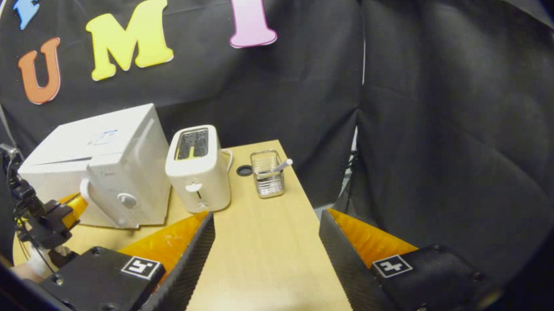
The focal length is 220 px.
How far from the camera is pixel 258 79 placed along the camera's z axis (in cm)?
74.6

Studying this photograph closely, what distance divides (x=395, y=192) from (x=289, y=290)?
0.721 meters

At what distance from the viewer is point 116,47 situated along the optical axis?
0.522 meters

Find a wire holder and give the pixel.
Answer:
(268, 173)

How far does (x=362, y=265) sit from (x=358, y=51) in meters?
0.934

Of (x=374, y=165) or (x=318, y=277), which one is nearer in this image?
(x=318, y=277)

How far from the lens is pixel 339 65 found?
2.564 ft

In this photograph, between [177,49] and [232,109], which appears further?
[232,109]

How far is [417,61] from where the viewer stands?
516mm

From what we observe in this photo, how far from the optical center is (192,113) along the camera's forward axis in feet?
2.477

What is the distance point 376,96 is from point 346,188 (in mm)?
754

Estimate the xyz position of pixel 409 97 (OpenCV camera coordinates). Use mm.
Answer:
(474, -213, 617)

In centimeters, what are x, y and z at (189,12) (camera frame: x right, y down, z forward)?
(-30.3, -56.6, 54.1)

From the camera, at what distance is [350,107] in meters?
0.929

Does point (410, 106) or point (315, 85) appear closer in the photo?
point (410, 106)

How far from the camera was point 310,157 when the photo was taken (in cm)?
104.6

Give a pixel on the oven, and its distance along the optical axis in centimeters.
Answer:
(104, 171), 30.5 centimeters

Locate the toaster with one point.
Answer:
(198, 167)

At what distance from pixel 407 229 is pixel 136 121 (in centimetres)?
111.5

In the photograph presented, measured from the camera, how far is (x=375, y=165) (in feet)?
3.120
